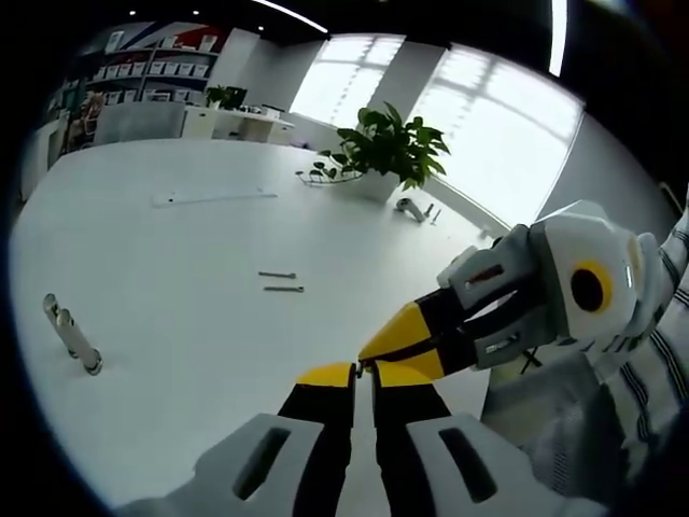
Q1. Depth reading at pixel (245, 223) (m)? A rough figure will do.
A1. 0.4 metres

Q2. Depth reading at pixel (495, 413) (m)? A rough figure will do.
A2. 0.2 metres

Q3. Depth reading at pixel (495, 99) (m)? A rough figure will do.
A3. 1.7 metres

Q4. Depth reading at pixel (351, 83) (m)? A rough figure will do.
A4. 2.6 metres

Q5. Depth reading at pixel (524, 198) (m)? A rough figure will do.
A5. 1.8 metres

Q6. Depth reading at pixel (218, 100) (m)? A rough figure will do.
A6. 2.0 metres

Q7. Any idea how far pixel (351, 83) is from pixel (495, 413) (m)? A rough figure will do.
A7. 3.7 metres

